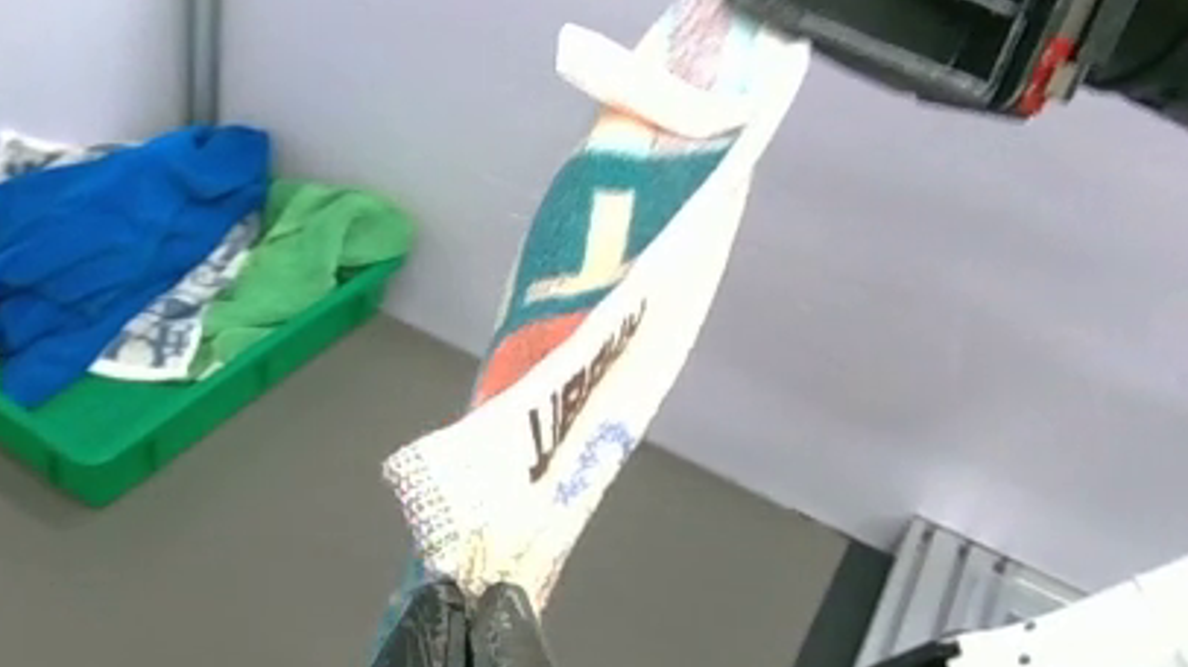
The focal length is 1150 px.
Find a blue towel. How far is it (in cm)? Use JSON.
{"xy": [27, 273], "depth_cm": 87.9}
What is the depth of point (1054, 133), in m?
0.730
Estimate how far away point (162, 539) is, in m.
0.803
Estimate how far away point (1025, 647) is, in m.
0.602
